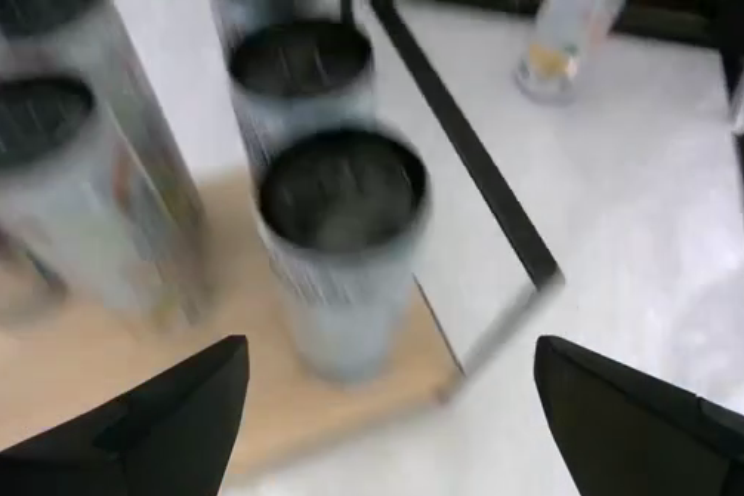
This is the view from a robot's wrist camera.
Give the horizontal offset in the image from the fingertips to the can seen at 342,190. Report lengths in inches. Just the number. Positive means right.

-0.4

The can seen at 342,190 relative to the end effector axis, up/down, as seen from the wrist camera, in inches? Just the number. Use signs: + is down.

-1.1

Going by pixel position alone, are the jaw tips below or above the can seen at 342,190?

below

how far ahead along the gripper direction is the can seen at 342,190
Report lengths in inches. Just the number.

2.2

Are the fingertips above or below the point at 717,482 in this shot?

above

